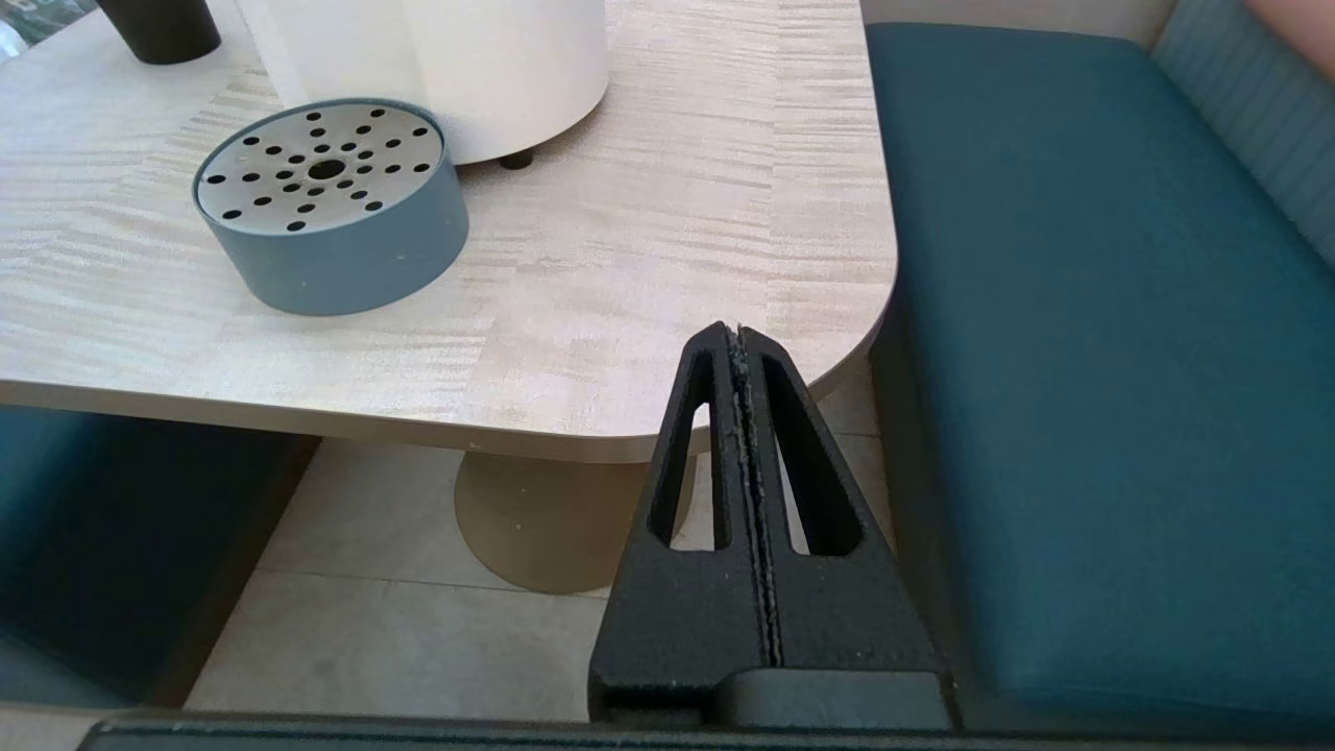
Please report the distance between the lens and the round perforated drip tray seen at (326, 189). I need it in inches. About 12.8 inches from the camera.
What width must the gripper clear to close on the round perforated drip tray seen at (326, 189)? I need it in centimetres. Around 11.1 centimetres, I'd say.
